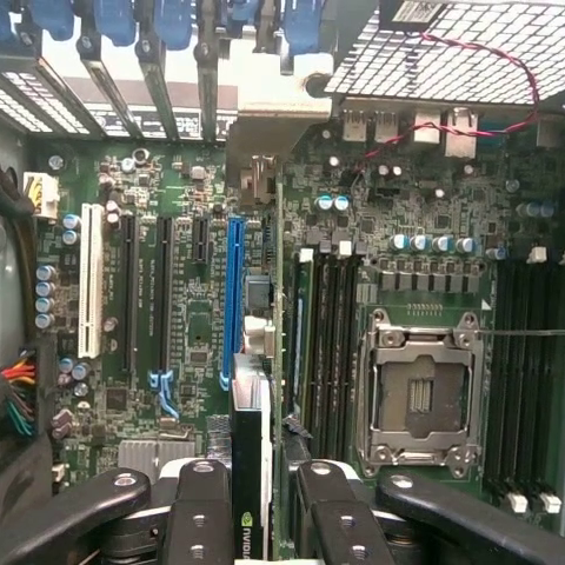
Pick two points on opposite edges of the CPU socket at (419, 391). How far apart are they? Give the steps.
Physical span ≈ 8.4 cm
Endpoints: (416, 465), (422, 327)
Span in pixels = √((422 - 416)² + (465 - 327)²) = 138 px
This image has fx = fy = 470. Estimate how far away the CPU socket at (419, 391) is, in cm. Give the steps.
Distance = focal length × physical span / span in pixels = 470 × 8.4 / 138 = 28.6 cm
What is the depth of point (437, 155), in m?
0.271
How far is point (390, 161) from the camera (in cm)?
27.0
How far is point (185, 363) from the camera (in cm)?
27.4
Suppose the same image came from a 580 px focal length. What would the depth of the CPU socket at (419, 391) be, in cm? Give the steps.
Distance = focal length × physical span / span in pixels = 580 × 8.4 / 138 = 35.3 cm
